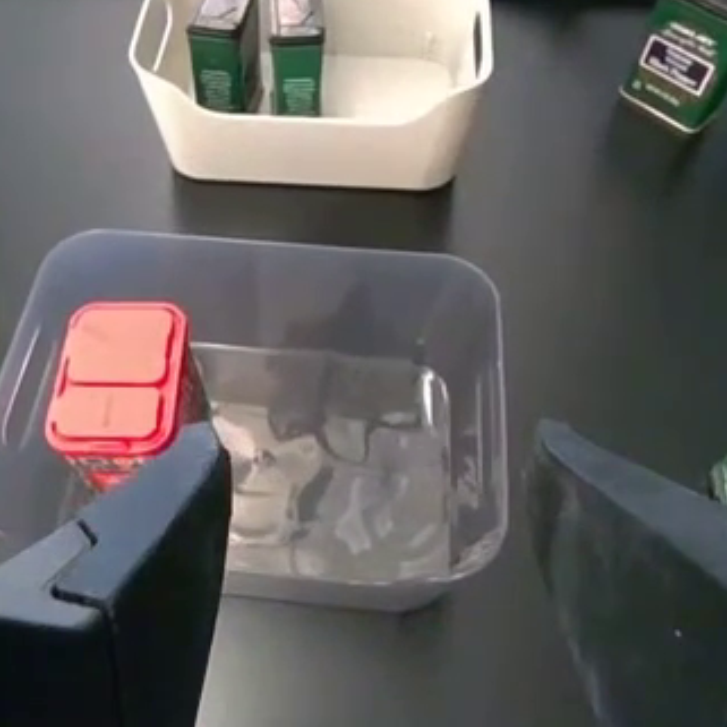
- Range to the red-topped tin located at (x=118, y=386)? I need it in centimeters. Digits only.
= 27.9
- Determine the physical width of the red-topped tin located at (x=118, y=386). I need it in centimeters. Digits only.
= 5.0
